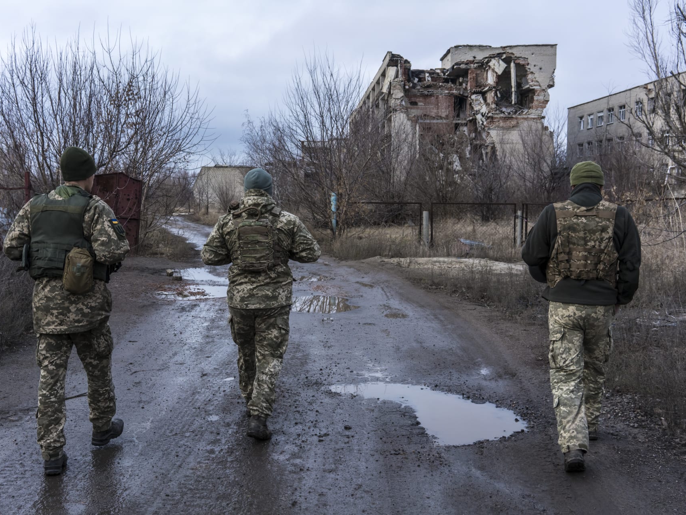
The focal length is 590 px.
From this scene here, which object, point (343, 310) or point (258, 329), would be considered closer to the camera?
point (258, 329)

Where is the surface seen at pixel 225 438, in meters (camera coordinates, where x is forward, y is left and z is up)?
(3.91, 0.78, -1.20)

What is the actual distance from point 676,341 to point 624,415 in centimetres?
176

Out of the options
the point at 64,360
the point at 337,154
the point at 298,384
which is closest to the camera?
the point at 64,360

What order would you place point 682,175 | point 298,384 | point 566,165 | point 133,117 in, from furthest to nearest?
1. point 566,165
2. point 133,117
3. point 682,175
4. point 298,384

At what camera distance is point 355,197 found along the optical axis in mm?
21131

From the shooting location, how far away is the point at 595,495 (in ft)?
10.4

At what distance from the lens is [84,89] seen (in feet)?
47.1

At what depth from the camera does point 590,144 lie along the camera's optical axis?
53.5 metres

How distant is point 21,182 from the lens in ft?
46.1

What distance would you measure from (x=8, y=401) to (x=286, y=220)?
274cm

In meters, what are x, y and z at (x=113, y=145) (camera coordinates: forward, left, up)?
(15.15, 5.98, 2.90)

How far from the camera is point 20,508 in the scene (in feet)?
9.54

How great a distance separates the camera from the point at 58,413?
341cm

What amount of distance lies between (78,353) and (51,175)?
40.6ft

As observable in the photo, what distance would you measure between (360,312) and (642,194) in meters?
8.93

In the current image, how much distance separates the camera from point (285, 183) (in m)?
24.6

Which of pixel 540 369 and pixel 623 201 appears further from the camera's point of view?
pixel 623 201

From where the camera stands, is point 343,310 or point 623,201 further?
point 623,201

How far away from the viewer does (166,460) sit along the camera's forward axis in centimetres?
355

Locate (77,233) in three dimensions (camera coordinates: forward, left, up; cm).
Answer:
(350, 160, 14)

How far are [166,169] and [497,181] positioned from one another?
1498cm

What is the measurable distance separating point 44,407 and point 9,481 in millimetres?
423
